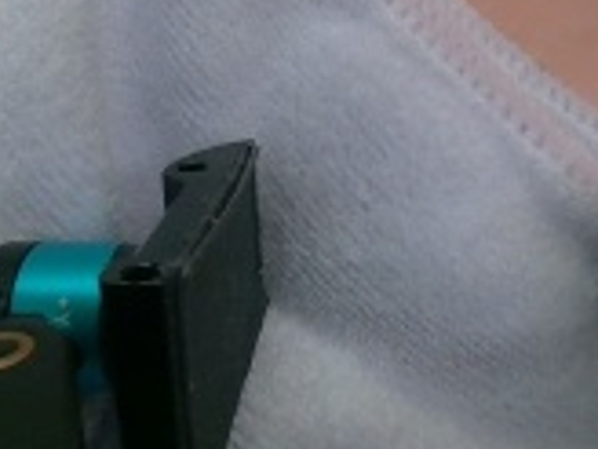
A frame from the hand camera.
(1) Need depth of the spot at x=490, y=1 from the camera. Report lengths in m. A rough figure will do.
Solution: about 0.18 m
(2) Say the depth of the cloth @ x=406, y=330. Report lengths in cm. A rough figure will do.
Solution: about 12 cm
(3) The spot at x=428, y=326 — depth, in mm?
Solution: about 117 mm
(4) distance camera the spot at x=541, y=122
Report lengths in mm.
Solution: about 135 mm
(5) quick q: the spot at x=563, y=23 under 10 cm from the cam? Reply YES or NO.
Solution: NO
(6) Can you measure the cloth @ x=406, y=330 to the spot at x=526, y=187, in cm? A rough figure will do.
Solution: about 3 cm
